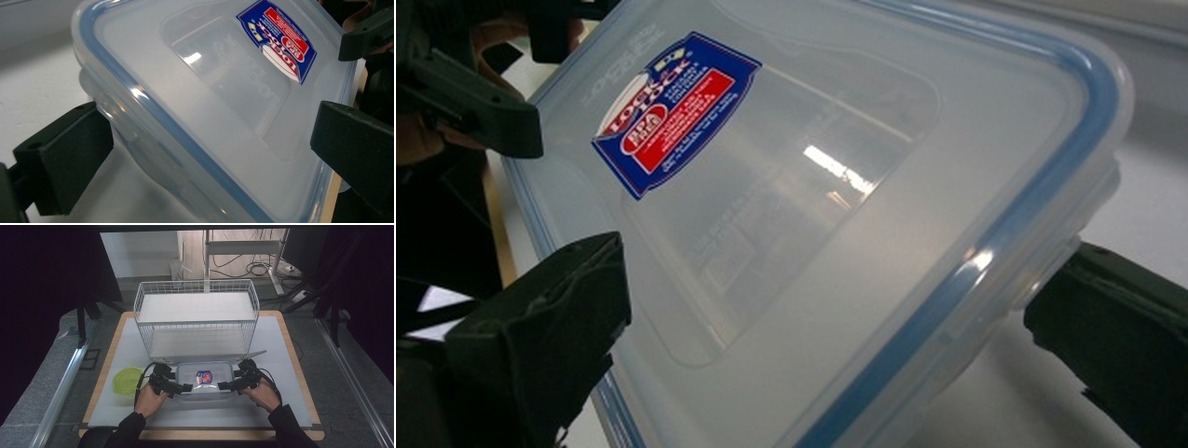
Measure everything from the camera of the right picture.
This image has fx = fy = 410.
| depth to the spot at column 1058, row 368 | 11.2cm |
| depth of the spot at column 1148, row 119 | 12.8cm |
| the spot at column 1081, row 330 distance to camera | 7.3cm |
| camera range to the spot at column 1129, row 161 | 12.6cm |
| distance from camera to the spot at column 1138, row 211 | 11.9cm |
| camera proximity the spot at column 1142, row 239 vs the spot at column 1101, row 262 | the spot at column 1101, row 262 |
